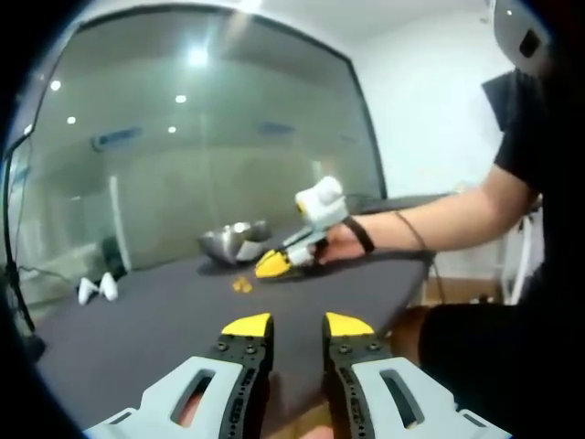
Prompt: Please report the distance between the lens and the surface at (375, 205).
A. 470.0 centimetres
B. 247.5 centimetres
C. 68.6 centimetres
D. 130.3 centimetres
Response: D. 130.3 centimetres

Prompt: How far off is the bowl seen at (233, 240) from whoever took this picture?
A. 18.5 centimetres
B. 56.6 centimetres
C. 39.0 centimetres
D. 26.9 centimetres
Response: C. 39.0 centimetres

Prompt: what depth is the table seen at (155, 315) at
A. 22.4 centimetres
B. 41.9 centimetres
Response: A. 22.4 centimetres

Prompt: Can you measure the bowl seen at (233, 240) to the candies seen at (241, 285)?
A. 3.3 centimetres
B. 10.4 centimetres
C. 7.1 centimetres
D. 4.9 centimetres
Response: B. 10.4 centimetres

